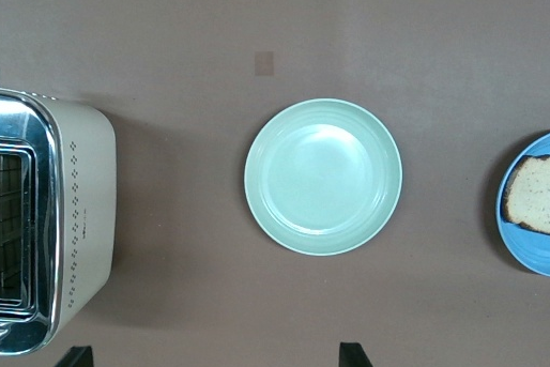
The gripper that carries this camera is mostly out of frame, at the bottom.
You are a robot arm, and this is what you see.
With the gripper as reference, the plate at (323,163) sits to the right.
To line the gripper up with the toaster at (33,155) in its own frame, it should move 176 mm left and 81 mm up.
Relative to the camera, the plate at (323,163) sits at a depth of 537 mm.
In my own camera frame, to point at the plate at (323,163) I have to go up.
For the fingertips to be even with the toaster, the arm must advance 205 mm.
